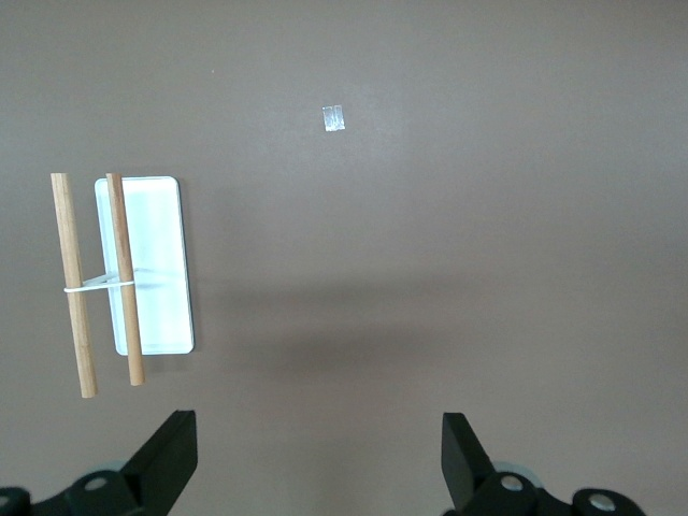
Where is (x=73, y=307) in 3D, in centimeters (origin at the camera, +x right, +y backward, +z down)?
(-28.3, -42.7, 4.7)

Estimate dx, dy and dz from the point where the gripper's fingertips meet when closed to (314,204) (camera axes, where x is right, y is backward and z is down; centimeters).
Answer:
(-3.3, -38.3, -13.8)

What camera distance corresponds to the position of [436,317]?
57.3 centimetres

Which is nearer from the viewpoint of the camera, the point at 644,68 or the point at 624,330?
the point at 644,68

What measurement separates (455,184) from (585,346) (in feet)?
0.969

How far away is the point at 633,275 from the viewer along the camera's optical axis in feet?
1.851

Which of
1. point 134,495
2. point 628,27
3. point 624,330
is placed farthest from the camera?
point 624,330

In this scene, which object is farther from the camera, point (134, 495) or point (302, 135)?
point (302, 135)

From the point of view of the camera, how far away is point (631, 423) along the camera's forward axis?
60.0cm

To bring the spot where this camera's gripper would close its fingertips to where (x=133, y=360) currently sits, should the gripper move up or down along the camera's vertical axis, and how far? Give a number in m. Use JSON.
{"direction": "down", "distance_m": 0.050}

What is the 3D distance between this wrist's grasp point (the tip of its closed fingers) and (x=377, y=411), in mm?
461

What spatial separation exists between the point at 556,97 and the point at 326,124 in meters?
0.295

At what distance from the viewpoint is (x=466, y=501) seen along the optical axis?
0.115m

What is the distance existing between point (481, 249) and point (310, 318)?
0.249m

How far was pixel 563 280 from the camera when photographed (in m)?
0.565

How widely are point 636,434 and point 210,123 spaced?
2.430ft

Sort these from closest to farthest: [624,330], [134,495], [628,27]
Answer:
[134,495]
[628,27]
[624,330]

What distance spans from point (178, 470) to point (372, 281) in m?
0.441

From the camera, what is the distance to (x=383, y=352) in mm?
581

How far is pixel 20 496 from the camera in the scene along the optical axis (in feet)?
0.319

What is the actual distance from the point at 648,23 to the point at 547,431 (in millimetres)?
555

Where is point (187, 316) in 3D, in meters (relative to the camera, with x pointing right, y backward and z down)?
(-0.218, -0.568, 0.074)

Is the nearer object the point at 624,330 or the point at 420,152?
the point at 420,152

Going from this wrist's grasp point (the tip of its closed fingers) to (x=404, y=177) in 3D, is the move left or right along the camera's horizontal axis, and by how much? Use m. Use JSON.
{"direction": "right", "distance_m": 0.085}

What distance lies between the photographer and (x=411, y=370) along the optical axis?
58.6cm

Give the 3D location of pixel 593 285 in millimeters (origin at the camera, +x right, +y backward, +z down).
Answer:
(338, -566, 31)

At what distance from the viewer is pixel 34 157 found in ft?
1.761
